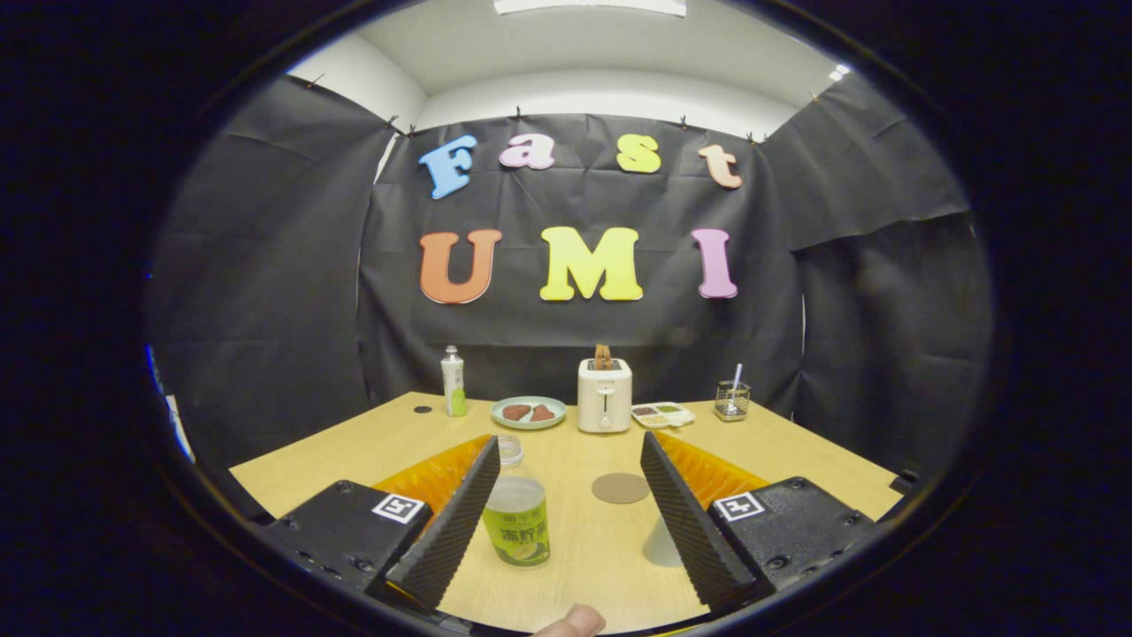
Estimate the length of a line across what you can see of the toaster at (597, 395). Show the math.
Physical size ≈ 11.8 cm
Edge pixels: (577, 395), (631, 395)
Apparent size = 631 - 577 = 54 px
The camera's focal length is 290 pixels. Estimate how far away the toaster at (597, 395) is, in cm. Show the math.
Depth = focal length · physical size / apparent size = 290 · 11.8 / 54 = 63.4 cm
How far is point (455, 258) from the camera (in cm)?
92.6
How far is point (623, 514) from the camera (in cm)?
30.2
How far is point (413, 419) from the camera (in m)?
0.608
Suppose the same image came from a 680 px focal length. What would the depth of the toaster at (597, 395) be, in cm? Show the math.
Depth = focal length · physical size / apparent size = 680 · 11.8 / 54 = 148.6 cm
